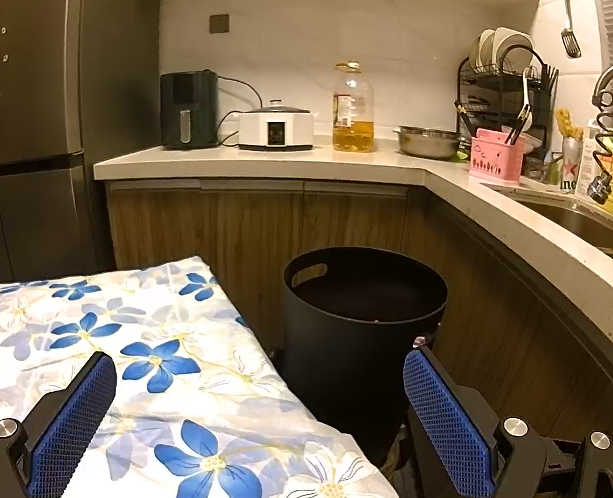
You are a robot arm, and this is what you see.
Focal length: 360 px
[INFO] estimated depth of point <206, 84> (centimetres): 119.7
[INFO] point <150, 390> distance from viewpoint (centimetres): 33.2
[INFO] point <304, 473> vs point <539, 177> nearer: point <304, 473>
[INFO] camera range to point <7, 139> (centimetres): 76.3
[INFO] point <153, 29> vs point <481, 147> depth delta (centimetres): 30.6
